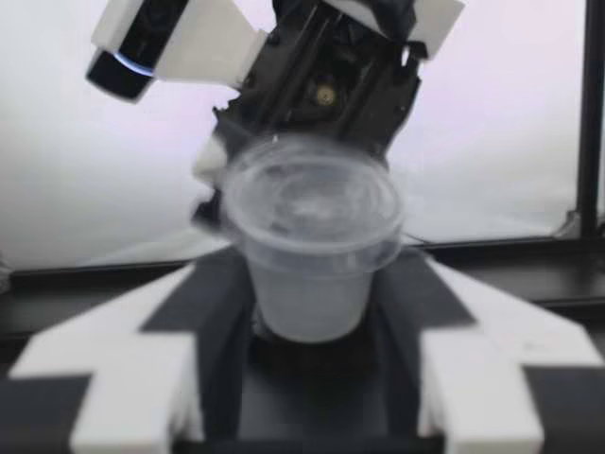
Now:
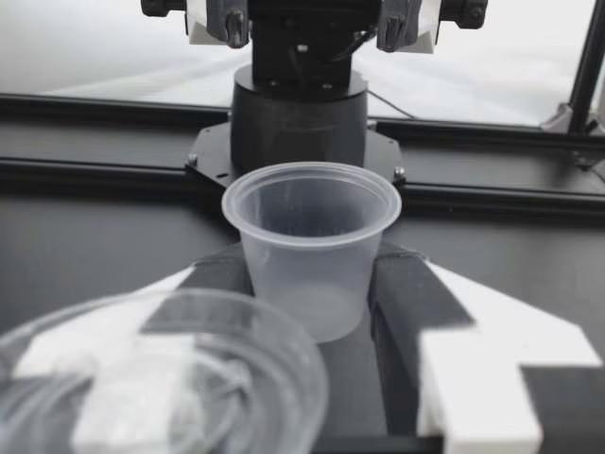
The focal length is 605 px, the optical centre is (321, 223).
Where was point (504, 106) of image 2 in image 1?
[515, 220]
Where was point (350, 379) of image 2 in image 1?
out of view
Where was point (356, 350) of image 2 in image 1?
out of view
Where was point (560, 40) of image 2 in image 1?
[555, 152]
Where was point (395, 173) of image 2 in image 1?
hidden
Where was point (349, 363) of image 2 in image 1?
out of view
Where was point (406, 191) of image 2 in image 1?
hidden
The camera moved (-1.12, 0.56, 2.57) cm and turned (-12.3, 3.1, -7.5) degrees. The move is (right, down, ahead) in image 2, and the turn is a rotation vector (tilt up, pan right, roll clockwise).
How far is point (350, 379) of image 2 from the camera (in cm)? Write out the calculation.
Same point in image 1: out of view, so can't triangulate
Depth by eye ≈ 35.1 cm
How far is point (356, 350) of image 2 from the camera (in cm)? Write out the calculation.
Same point in image 1: out of view, so can't triangulate
Depth by eye ≈ 37.2 cm
